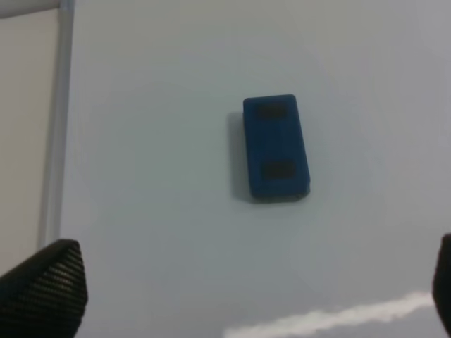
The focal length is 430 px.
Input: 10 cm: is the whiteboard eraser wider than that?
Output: nope
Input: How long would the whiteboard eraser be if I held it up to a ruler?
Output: about 10.9 cm
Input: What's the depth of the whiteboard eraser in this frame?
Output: about 40.3 cm
